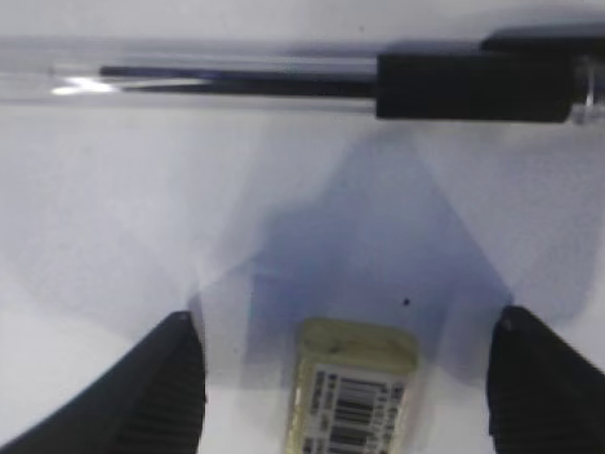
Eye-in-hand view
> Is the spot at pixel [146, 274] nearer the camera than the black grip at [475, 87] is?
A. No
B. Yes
A
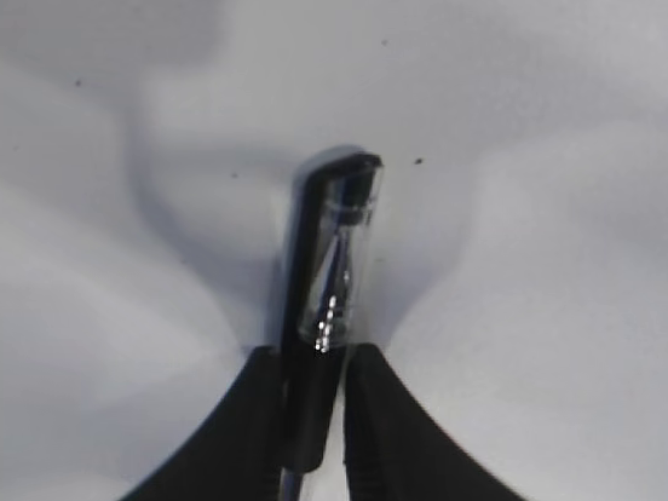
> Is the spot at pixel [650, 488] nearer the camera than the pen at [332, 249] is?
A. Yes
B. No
B
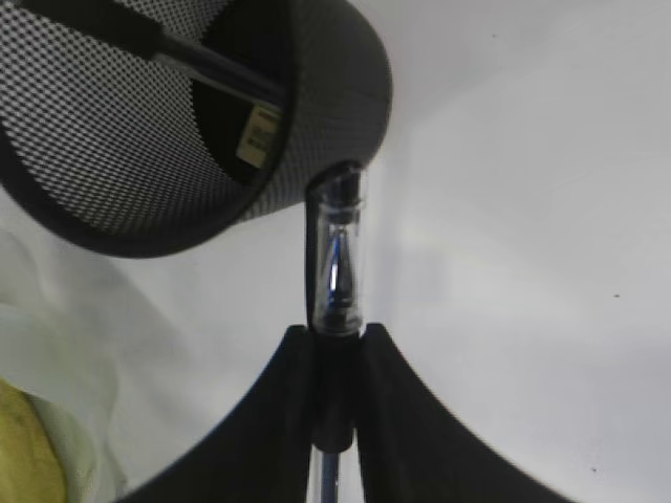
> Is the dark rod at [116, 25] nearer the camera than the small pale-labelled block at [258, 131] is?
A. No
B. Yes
B
